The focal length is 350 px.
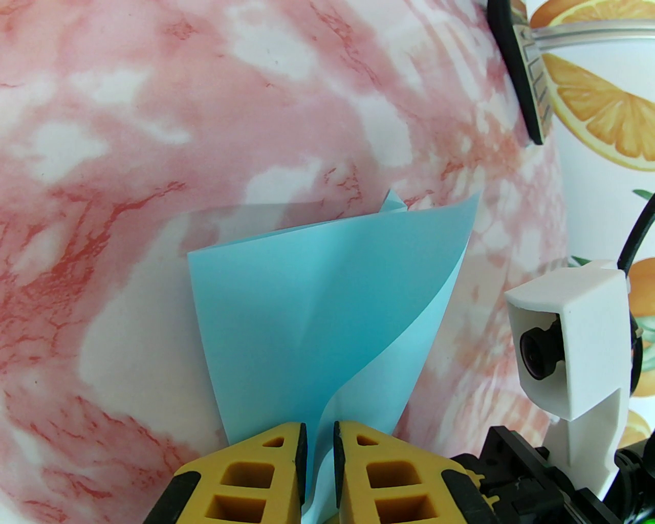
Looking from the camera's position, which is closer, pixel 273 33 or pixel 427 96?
pixel 273 33

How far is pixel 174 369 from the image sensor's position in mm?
72

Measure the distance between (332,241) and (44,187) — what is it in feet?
0.246

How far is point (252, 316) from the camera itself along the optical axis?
0.271 feet

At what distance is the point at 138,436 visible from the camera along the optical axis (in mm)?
65

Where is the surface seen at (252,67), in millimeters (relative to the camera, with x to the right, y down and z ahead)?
(-18, -54, 82)

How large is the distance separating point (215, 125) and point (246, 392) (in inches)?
2.63

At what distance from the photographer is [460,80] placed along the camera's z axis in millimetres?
166

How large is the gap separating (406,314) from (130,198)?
8.6 centimetres

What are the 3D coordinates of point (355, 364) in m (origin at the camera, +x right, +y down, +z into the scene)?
(0.011, 0.030, 0.100)

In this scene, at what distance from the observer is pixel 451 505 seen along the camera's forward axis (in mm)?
49

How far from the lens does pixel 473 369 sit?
17.5cm

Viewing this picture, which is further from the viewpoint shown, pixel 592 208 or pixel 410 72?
pixel 592 208

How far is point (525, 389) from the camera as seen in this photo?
103mm

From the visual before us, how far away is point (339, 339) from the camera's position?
0.097 meters

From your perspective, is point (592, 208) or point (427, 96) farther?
point (592, 208)

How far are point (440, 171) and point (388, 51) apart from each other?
0.190ft
